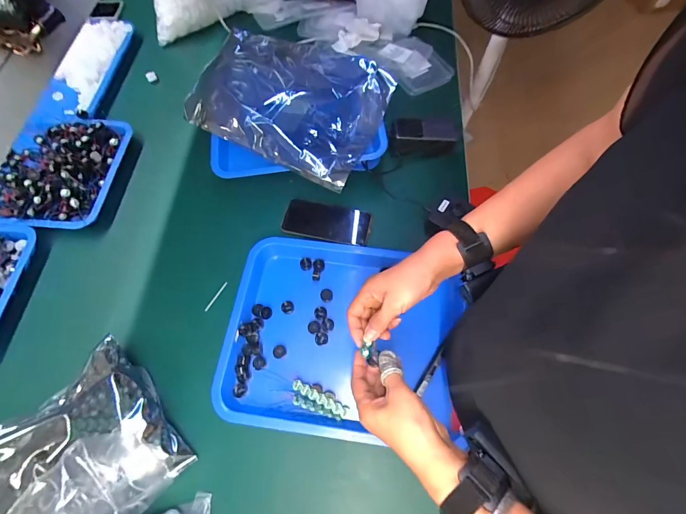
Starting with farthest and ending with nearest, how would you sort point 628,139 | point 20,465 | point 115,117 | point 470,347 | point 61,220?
point 115,117, point 61,220, point 20,465, point 470,347, point 628,139

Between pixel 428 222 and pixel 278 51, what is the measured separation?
44.1 centimetres

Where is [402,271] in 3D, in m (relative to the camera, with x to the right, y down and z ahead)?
(0.071, 0.017, 0.406)

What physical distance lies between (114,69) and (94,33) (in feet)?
0.43

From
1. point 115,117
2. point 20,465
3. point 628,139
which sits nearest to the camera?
point 628,139

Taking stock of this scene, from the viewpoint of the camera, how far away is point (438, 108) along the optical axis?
2.356 ft

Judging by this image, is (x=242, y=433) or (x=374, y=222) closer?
(x=242, y=433)

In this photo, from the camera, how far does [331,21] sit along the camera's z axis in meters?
0.78

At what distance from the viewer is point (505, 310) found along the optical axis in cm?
28.9

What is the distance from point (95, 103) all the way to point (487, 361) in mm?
843

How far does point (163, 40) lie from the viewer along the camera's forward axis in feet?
2.58

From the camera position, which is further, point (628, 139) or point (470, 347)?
point (470, 347)

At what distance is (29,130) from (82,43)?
22.9 cm

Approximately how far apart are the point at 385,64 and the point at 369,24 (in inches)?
3.71

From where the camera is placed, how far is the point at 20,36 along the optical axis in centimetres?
21.9

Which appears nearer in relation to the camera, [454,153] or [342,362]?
[342,362]

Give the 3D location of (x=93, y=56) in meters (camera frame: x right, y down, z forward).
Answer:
(-0.538, -0.432, 0.726)

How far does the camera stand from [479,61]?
2.935 ft

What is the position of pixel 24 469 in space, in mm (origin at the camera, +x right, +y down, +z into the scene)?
(-433, 289, 458)

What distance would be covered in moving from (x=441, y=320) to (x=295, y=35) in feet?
2.38

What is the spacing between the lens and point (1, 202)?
24.51 inches

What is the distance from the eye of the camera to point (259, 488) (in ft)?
1.59

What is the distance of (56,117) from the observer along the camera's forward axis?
69.0 centimetres
